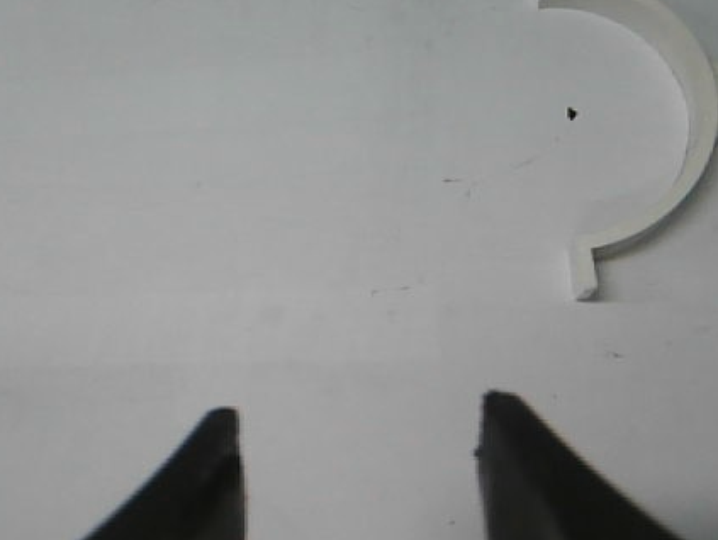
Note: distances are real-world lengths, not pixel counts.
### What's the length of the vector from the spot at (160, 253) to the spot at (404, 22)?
147 millimeters

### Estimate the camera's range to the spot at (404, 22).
367 millimeters

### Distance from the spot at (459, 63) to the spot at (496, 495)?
279 millimeters

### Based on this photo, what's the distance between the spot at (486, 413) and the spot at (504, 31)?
279 millimeters

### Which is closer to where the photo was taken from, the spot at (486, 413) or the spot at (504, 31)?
the spot at (486, 413)

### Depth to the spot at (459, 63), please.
359 millimeters

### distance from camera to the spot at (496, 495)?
108 millimeters

